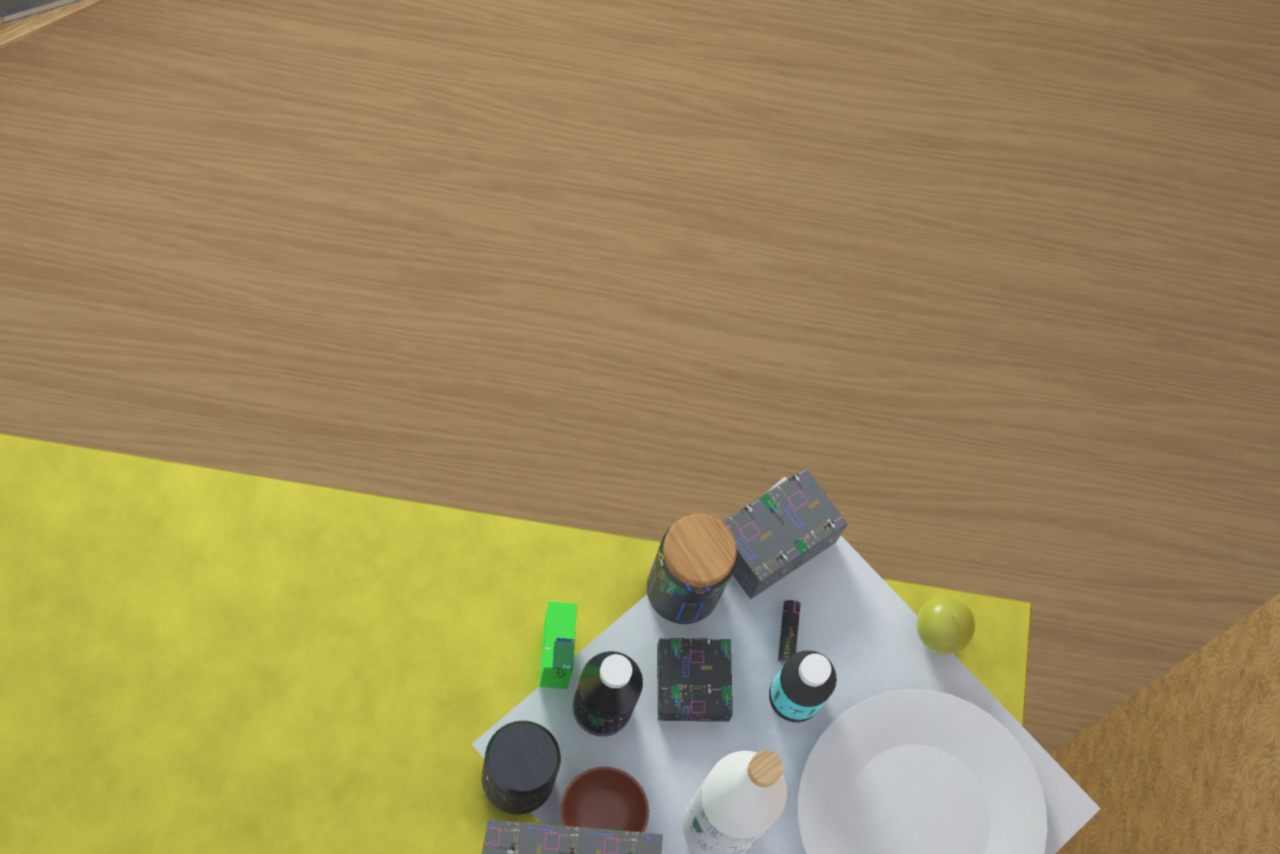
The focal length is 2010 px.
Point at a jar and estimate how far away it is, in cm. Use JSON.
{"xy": [691, 569], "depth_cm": 199.7}
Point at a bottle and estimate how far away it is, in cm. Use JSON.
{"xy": [736, 803], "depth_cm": 184.6}
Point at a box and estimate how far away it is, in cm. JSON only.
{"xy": [694, 679], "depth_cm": 208.0}
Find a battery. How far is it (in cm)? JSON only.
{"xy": [789, 630], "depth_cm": 212.1}
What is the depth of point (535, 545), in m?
2.15
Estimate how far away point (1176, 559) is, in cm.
321.6
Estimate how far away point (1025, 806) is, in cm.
208.3
